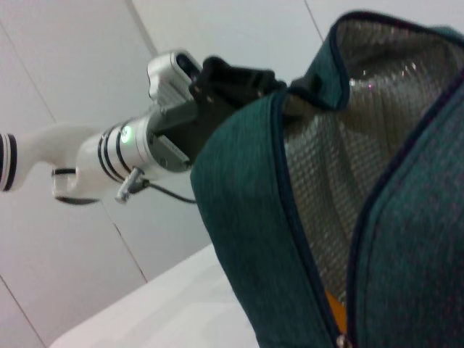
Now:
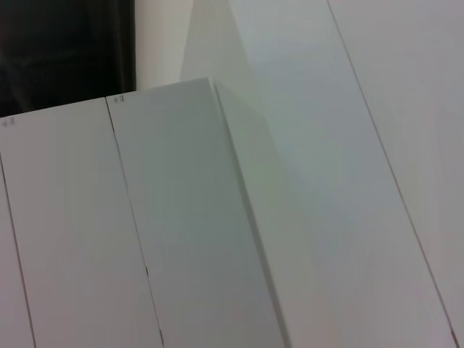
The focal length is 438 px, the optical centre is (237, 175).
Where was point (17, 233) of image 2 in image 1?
out of view
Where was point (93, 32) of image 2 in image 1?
out of view
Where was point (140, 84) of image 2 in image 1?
out of view
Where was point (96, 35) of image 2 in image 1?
out of view
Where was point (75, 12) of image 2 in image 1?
out of view
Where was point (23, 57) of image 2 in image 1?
out of view
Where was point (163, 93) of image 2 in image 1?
out of view
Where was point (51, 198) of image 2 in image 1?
out of view
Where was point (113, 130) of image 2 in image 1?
out of view
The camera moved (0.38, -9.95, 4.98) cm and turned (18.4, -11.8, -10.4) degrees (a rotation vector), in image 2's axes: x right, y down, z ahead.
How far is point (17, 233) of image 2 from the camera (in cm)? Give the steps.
In image 1: out of view, so can't triangulate
Estimated depth ≈ 143.4 cm
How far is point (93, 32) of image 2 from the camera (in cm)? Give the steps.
In image 1: out of view, so can't triangulate
Estimated depth ≈ 382.0 cm
